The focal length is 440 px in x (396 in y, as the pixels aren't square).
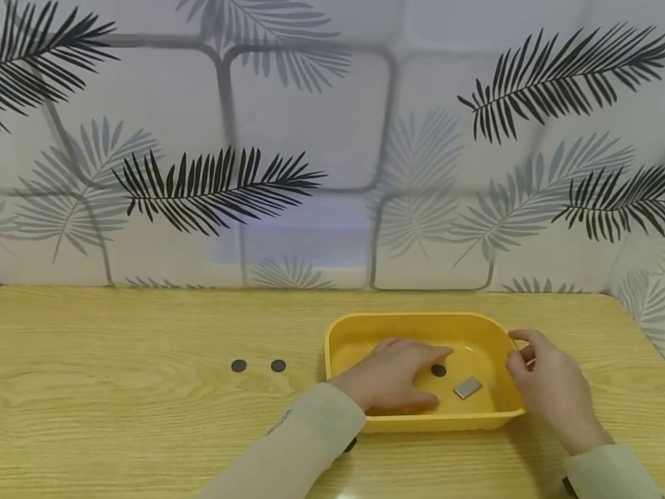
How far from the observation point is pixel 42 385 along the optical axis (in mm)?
544

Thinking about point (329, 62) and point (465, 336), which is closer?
point (329, 62)

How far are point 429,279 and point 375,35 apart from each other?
15.48 inches

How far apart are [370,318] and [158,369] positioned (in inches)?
11.33

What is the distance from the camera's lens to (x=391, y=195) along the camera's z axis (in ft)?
1.979

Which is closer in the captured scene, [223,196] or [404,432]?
[404,432]

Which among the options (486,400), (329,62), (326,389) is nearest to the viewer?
(326,389)

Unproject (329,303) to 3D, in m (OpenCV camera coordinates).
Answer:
(-0.005, 0.095, 0.687)

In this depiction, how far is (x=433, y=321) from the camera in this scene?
0.597 m

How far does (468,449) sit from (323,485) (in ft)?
0.568

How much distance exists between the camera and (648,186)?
60.4 cm

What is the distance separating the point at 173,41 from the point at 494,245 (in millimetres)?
517

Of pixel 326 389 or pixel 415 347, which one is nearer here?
pixel 326 389

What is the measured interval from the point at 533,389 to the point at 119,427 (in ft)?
1.548

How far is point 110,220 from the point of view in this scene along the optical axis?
2.020ft

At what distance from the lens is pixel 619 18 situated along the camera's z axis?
0.457 m

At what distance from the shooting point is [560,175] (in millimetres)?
583

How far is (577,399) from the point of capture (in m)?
0.446

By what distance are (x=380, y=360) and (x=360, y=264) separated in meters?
0.201

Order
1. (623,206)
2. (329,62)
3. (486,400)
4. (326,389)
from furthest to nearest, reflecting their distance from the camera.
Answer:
(623,206), (486,400), (329,62), (326,389)

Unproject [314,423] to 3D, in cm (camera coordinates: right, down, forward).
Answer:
(-1.7, 18.1, 40.8)

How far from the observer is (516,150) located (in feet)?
1.844

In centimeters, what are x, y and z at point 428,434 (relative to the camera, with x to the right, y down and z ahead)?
(11.2, 24.0, 50.7)
